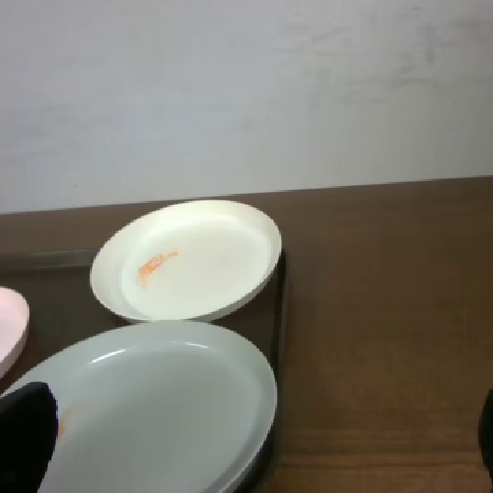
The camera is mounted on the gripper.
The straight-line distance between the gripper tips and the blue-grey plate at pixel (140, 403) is 9.9 inches.
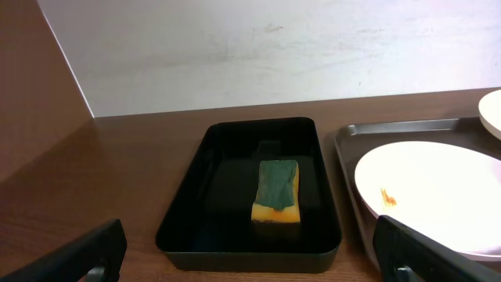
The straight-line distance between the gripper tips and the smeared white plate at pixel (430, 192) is 12.4 inches.
